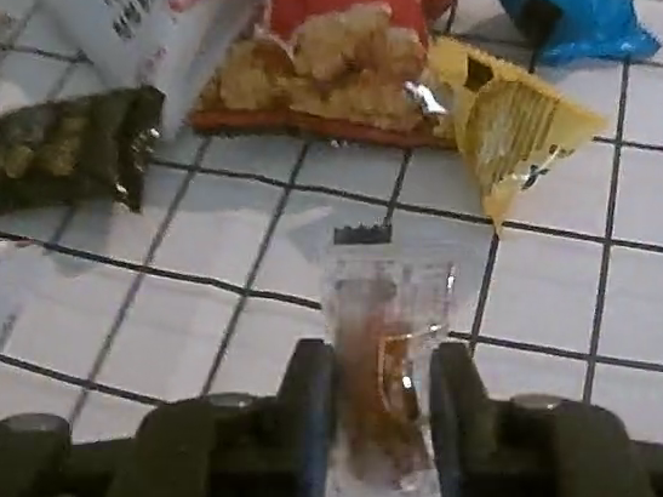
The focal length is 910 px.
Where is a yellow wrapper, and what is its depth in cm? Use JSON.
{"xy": [513, 126], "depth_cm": 29.7}
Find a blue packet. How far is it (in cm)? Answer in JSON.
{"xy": [573, 11], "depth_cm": 32.2}
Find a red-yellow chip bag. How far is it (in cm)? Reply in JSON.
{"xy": [338, 55], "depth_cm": 31.4}
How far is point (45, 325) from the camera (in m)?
0.292
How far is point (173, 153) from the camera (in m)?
0.342
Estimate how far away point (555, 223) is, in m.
0.315
